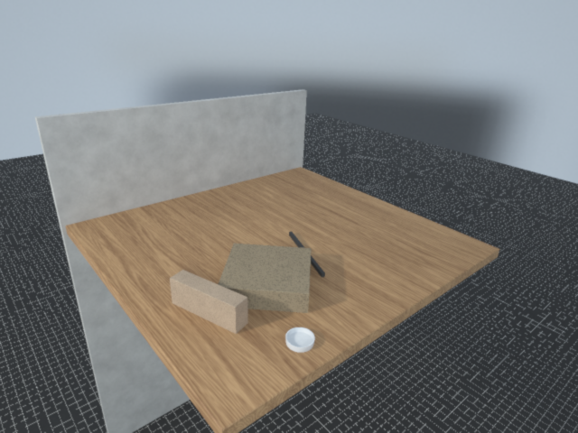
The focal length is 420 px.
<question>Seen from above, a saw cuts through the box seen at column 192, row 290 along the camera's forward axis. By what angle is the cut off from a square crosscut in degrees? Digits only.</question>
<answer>31</answer>
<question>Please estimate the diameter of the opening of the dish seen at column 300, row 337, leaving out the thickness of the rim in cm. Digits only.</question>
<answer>5.1</answer>
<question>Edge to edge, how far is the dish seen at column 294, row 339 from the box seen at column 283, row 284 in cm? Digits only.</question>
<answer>5.9</answer>
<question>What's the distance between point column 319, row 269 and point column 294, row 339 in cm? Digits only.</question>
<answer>24.1</answer>
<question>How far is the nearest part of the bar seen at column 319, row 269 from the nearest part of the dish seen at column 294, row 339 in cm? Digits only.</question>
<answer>19.8</answer>
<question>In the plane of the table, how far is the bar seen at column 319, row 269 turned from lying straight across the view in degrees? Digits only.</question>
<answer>69</answer>
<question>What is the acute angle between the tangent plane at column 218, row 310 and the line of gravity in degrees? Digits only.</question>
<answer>0</answer>
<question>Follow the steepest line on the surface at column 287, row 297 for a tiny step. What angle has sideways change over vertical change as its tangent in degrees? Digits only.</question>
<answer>1</answer>
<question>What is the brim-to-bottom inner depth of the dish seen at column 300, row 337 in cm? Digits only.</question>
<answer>0.9</answer>
